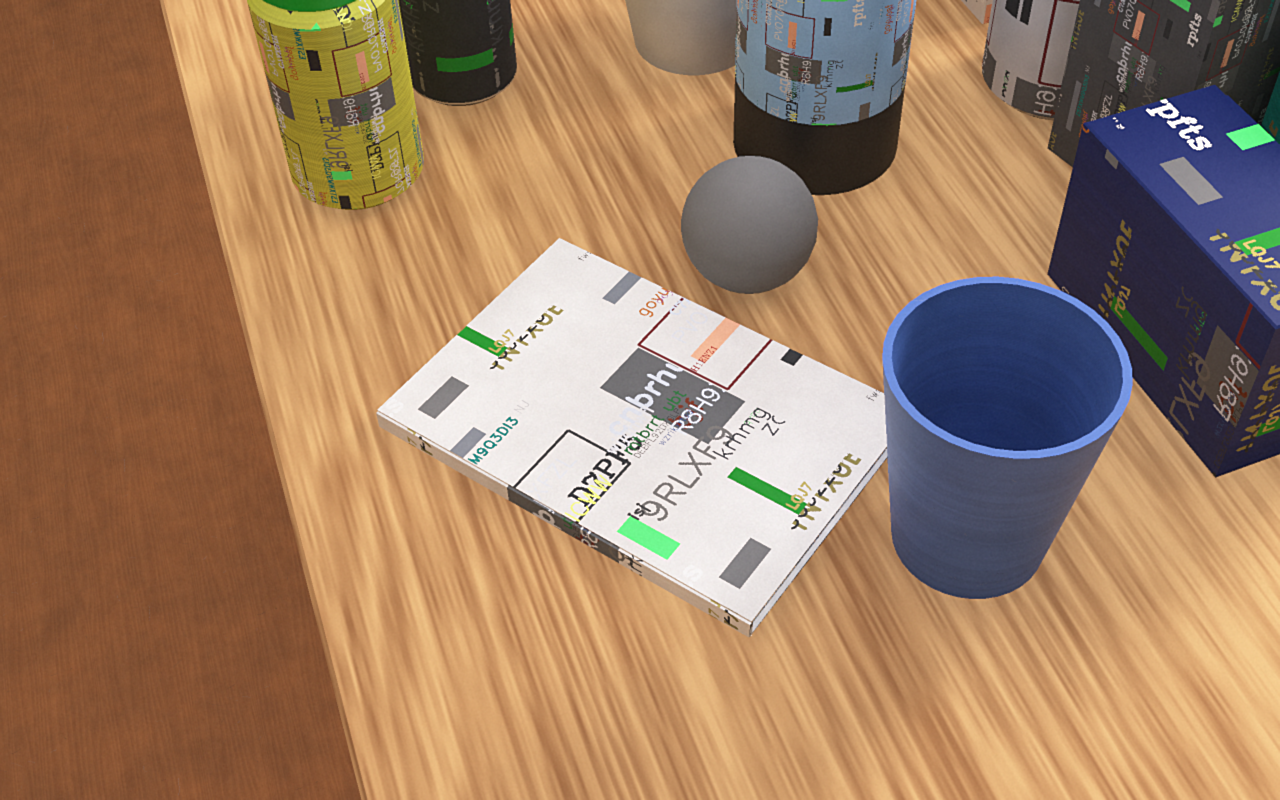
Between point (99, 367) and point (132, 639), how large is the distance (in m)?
0.405

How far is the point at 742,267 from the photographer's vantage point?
24.81 inches

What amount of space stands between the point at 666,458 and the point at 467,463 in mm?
76

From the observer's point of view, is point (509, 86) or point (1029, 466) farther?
point (509, 86)

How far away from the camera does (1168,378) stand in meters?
0.603

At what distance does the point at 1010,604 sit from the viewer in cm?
55.9

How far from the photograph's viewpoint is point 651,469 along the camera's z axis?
23.28 inches

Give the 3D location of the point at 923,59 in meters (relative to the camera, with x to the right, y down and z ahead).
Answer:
(0.139, -0.167, 0.768)

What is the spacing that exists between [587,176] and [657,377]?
13.6 centimetres

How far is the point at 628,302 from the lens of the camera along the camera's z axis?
65.0 cm

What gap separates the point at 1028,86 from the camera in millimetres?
719

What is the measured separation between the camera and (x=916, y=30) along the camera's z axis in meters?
0.783

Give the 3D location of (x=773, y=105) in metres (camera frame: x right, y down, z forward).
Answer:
(0.058, -0.127, 0.675)

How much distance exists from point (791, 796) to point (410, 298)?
275 mm

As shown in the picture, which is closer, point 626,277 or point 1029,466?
point 1029,466

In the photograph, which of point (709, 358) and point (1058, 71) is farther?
point (1058, 71)

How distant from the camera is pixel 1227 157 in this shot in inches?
23.19
